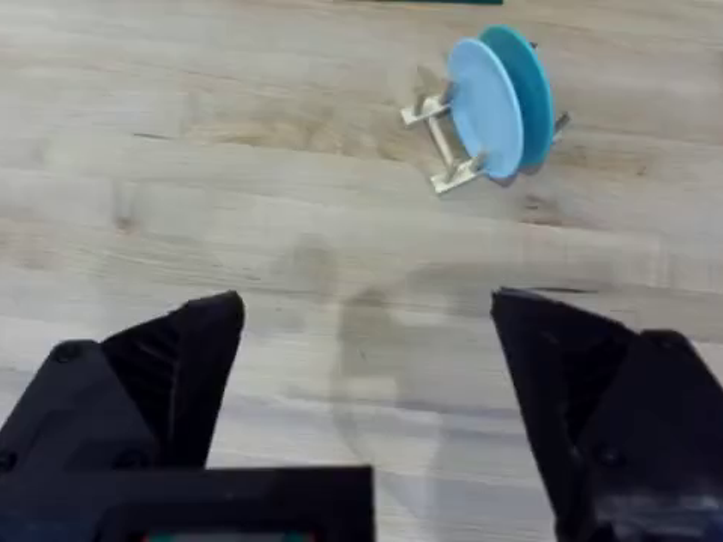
Tell me if the spot at x=496, y=478 is nearer to the camera than 0.3 metres. (Y/N)
Answer: N
Tell me if the spot at x=145, y=66 is nearer to the camera than 0.92 metres. (Y/N)
Answer: Y
Tell me if the spot at x=577, y=148 is nearer to the camera than 0.2 metres. (Y/N)
Answer: N
Tell me if the spot at x=668, y=321 is nearer to the camera than 0.9 metres. (Y/N)
Answer: Y
Tell me if the spot at x=399, y=294 is nearer to the camera than 0.85 metres. (Y/N)
Answer: Y
